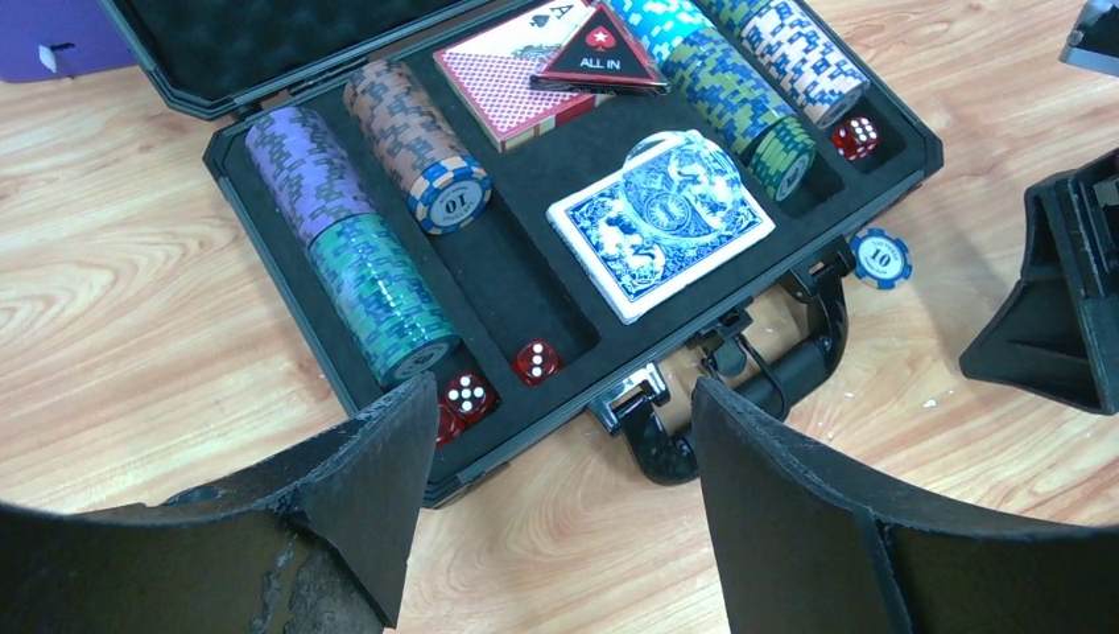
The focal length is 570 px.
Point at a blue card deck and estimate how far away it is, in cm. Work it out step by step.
Position in the image: (665, 218)
Opposite edges: (584, 269), (736, 168)
Size in pixels = √((736 − 584)² + (269 − 168)²) = 182 px
Actual size ≈ 9.0 cm
Distance from the camera = focal length × actual size / size in pixels = 570 × 9.0 / 182 = 28.2 cm
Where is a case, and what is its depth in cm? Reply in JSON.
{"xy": [231, 56], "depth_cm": 28.0}
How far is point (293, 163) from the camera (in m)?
0.25
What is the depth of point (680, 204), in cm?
26.7
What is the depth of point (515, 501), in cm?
27.8
